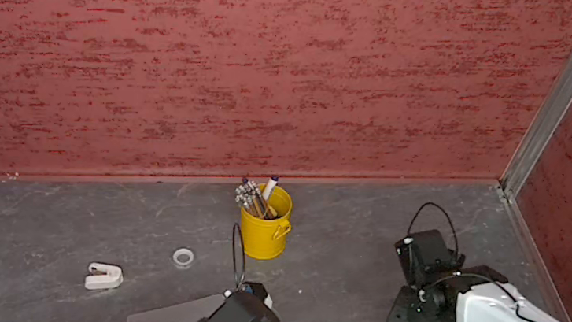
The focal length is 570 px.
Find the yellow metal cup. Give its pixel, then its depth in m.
(261, 237), 1.060 m
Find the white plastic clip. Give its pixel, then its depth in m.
(100, 276), 1.054 m
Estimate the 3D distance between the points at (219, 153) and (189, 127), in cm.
9.7
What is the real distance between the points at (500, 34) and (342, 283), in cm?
52.0
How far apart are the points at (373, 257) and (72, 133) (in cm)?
65.8
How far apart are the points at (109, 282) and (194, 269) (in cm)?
16.3
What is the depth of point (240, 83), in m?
1.075
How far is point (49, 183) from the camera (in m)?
1.239
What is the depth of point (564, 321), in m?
1.079
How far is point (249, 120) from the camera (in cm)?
115.2
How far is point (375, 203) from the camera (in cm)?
120.5
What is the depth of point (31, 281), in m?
1.067
